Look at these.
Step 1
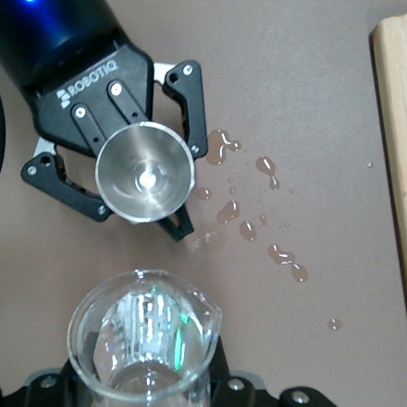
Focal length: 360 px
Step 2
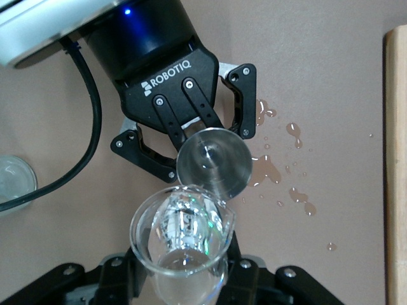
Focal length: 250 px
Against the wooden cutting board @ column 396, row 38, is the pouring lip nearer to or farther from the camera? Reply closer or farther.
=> Closer
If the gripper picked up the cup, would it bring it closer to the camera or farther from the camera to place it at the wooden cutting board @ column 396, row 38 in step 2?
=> Farther
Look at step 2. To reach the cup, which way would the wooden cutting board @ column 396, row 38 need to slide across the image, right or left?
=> Left
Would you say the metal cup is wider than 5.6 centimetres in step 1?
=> No
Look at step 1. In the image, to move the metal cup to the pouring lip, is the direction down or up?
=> Down
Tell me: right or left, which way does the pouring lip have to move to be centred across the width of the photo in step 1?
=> Right
